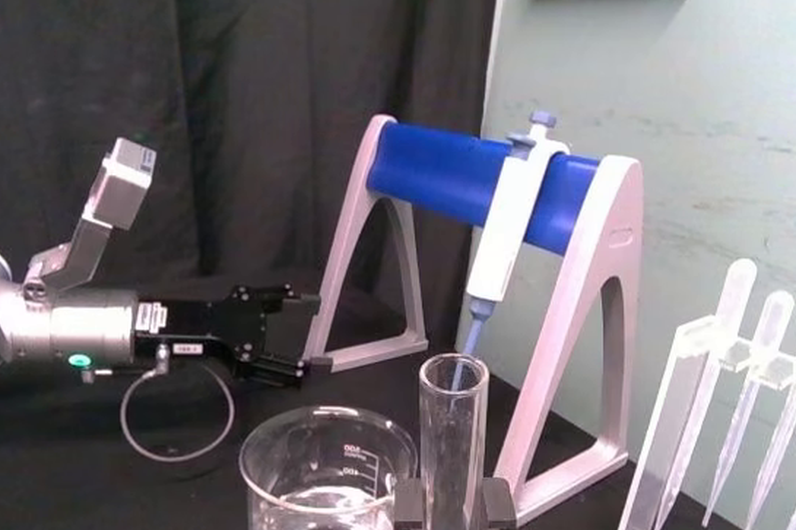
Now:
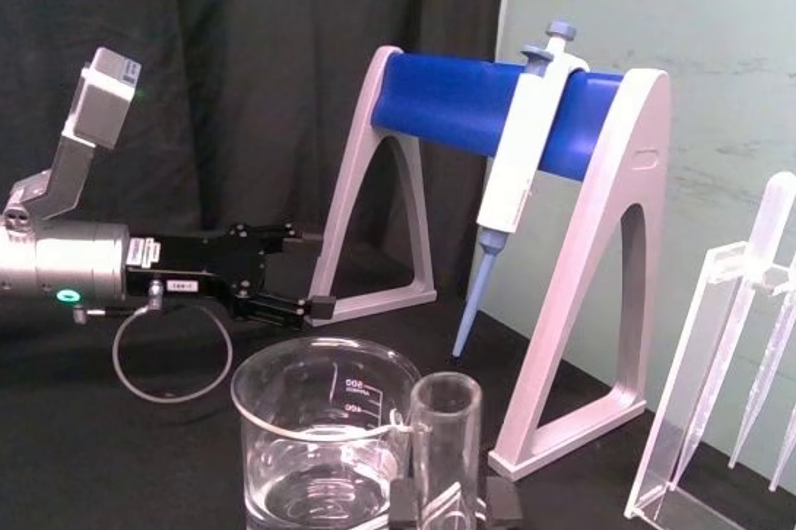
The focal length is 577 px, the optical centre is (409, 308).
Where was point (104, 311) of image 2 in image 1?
[111, 371]
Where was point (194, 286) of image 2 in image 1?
[199, 349]
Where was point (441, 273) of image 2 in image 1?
[432, 320]
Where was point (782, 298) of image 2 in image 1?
[745, 372]
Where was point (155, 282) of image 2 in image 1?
[162, 346]
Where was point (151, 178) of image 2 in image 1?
[151, 228]
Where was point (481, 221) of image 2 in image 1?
[470, 289]
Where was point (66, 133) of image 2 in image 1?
[85, 216]
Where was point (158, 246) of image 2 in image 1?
[165, 310]
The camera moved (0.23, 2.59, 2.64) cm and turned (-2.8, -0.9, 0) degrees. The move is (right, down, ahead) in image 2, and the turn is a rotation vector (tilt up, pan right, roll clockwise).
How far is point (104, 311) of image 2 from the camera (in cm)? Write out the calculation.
In image 1: (111, 371)
Lens distortion: small
Without the rotation = (111, 371) rotated by (2.8, 0.9, 0) degrees = (124, 342)
Disparity in y = 342 - 311 = 31 px
Pixels from centre = 342 - 308 = 34 px
Depth = (focal length · move down - pixels from centre · move ahead) / disparity = (577 · 2.59 - 34 · 2.64) / 31 = (1494.43 - 89.76) / 31 = 1404.67 / 31 = 45.3 cm
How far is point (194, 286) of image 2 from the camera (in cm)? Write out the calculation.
In image 1: (199, 349)
Lens distortion: small
Without the rotation = (199, 349) rotated by (2.8, 0.9, 0) degrees = (210, 321)
Disparity in y = 321 - 286 = 35 px
Pixels from centre = 321 - 308 = 13 px
Depth = (focal length · move down - pixels from centre · move ahead) / disparity = (577 · 2.59 - 13 · 2.64) / 35 = (1494.43 - 34.32) / 35 = 1460.11 / 35 = 41.7 cm
